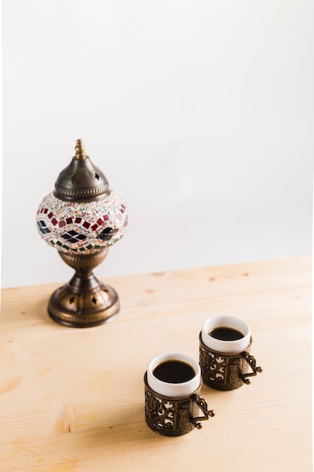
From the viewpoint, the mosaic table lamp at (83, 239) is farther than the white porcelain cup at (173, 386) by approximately fourteen centimetres.
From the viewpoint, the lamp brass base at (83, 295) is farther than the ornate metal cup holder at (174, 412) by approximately twenty centimetres.
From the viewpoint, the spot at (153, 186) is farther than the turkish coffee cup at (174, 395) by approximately thirty-nine centimetres.
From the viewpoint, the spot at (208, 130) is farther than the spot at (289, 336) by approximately twenty centimetres.
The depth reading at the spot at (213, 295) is one hundred twenty-two centimetres.
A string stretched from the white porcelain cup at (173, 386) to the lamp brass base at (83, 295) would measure twenty-five centimetres.
